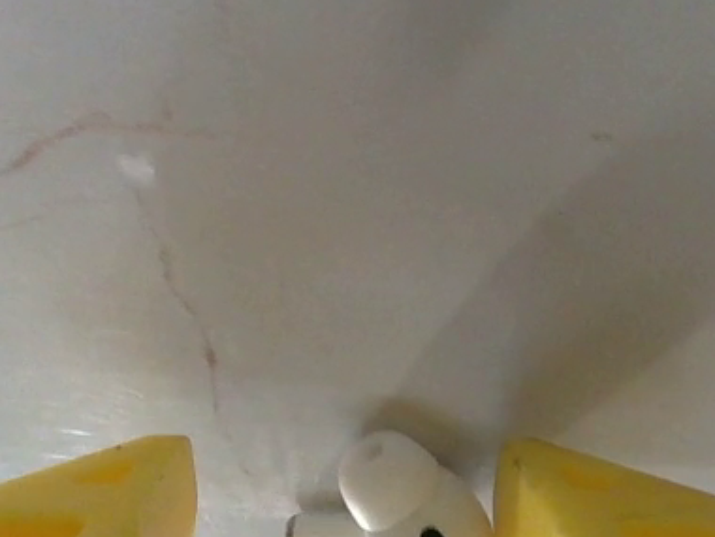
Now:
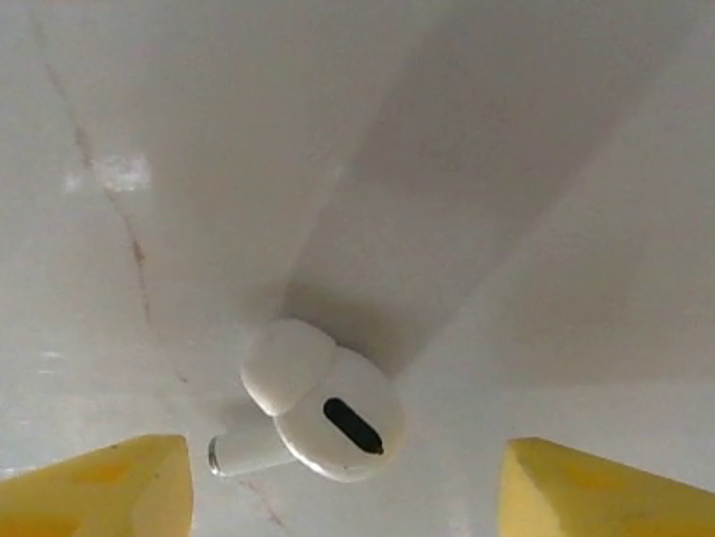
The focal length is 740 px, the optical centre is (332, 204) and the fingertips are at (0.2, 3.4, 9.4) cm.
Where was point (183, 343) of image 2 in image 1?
[252, 440]
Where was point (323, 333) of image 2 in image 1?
[425, 451]
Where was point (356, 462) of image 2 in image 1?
out of view
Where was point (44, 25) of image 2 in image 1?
[136, 153]
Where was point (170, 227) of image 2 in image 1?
[246, 337]
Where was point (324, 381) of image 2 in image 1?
[424, 508]
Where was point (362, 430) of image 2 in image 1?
out of view
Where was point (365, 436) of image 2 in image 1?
out of view
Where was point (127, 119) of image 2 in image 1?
[211, 241]
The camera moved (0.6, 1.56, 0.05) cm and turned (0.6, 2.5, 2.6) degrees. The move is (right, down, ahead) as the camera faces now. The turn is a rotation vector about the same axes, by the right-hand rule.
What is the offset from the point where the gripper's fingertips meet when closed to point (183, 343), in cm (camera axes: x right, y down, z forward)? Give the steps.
Match in image 1: (252, 440)
Lens distortion: small
With the camera's turn undone = (252, 440) rotated by (-0.6, -2.5, -2.6) degrees = (230, 454)
Disparity in y = 454 − 343 = 111 px
Pixels from centre = 454 − 204 = 250 px
Depth = (focal length × move down − pixels from centre × move ahead) ÷ disparity = (740 × 1.56 − 250 × 0.05) ÷ 111 = (1154.4 − 12.5) ÷ 111 = 1141.9 ÷ 111 = 10.3 cm
Right of the camera = (x − centre x) × depth ÷ focal length = (183 − 332) × 10.3 ÷ 740 = -2.1 cm
Down from the camera = (y − centre y) × depth ÷ focal length = (343 − 204) × 10.3 ÷ 740 = 1.9 cm
From the fingertips = (right, down, depth) − fingertips = (-2.1, 1.9, 10.3) − (0.2, 3.4, 9.4) = (-2.3, -1.5, 0.9) cm
Between the fingers? maybe
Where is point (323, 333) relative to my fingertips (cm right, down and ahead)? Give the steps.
Match in image 1: (425, 451)
Lens distortion: small
With the camera's turn undone = (425, 451) rotated by (-0.6, -2.5, -2.6) degrees = (404, 455)
Disparity in y = 455 − 333 = 122 px
Pixels from centre = 455 − 204 = 251 px
Depth = (focal length × move down − pixels from centre × move ahead) ÷ disparity = (740 × 1.56 − 251 × 0.05) ÷ 122 = (1154.4 − 12.55) ÷ 122 = 1141.85 ÷ 122 = 9.4 cm
Right of the camera = (x − centre x) × depth ÷ focal length = (323 − 332) × 9.4 ÷ 740 = -0.1 cm
Down from the camera = (y − centre y) × depth ÷ focal length = (333 − 204) × 9.4 ÷ 740 = 1.6 cm
From the fingertips = (right, down, depth) − fingertips = (-0.1, 1.6, 9.4) − (0.2, 3.4, 9.4) = (-0.3, -1.8, 0.0) cm
Between the fingers? maybe
